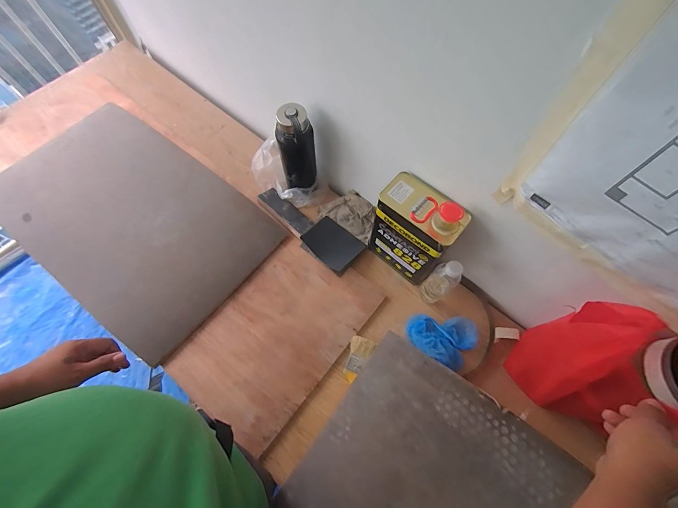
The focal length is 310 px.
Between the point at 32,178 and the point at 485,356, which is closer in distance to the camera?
the point at 485,356

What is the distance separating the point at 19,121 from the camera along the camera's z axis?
0.966 m

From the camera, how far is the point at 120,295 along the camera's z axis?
697 millimetres

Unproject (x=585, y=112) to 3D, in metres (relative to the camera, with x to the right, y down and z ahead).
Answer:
(0.263, -0.151, 0.331)

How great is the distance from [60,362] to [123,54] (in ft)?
3.778

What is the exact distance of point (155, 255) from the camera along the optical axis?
0.748 meters

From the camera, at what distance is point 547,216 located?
44.6cm

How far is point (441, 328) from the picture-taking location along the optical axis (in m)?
0.729

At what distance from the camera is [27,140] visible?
977 millimetres

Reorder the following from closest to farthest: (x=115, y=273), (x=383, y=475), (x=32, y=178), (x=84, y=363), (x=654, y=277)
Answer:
(x=654, y=277), (x=84, y=363), (x=383, y=475), (x=115, y=273), (x=32, y=178)

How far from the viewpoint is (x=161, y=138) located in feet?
3.002

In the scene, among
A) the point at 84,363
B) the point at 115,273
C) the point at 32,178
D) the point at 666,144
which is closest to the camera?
the point at 666,144

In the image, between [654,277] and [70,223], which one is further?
[70,223]

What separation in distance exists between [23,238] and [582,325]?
3.811 feet

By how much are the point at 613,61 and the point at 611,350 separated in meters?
0.328

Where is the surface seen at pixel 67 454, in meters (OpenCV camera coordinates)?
(-0.198, 0.146, 0.227)

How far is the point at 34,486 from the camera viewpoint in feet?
0.635

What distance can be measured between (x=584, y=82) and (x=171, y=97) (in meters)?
1.163

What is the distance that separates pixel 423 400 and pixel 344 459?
19.6cm

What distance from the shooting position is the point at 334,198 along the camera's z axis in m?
0.888

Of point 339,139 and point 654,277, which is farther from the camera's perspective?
point 339,139

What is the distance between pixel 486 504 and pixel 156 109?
54.13 inches

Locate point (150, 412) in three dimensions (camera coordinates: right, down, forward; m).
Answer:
(-0.194, 0.164, 0.321)
